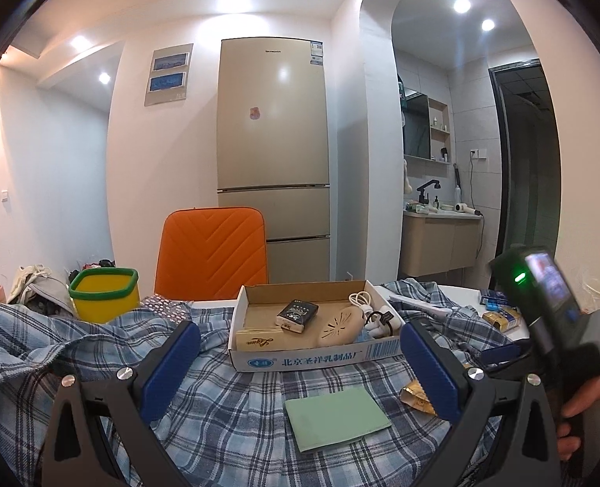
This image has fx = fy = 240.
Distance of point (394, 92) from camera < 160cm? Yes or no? Yes.
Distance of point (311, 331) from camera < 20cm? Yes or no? No.
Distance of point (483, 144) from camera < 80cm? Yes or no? No.
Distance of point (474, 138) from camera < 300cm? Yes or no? Yes.
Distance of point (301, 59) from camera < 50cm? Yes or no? No.
